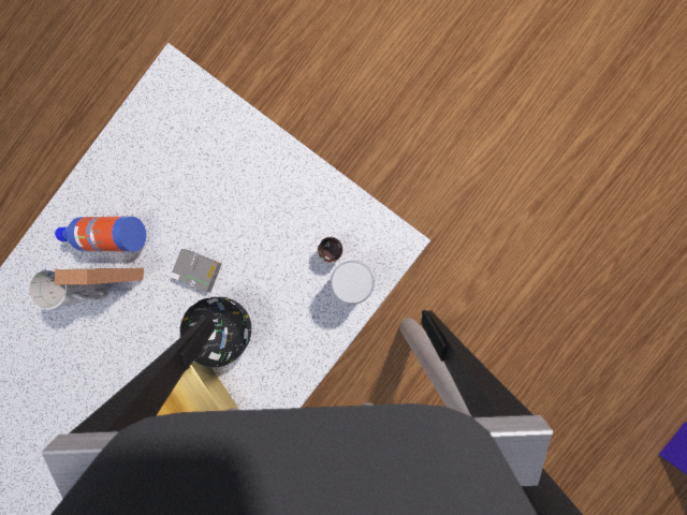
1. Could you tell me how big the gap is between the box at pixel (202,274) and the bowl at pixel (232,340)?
~2.5 centimeters
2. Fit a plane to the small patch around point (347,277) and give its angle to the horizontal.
~0 degrees
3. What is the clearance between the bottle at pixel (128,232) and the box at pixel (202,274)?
~8.0 centimeters
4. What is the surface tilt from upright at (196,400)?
~90 degrees
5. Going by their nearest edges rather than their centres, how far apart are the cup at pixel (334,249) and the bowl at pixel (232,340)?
~17.2 centimeters
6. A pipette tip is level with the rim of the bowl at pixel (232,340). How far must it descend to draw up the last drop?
~6.3 centimeters
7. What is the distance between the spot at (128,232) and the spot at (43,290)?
~18.8 centimeters
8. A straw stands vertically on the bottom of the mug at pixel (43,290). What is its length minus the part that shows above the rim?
~8.8 centimeters
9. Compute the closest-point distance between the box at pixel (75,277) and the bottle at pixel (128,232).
~3.3 centimeters
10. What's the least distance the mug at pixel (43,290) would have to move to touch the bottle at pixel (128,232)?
~3.8 centimeters
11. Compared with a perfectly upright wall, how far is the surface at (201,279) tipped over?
~90 degrees
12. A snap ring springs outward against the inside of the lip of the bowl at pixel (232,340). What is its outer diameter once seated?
~12.7 centimeters
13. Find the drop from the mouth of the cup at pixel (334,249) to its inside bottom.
~4.1 centimeters
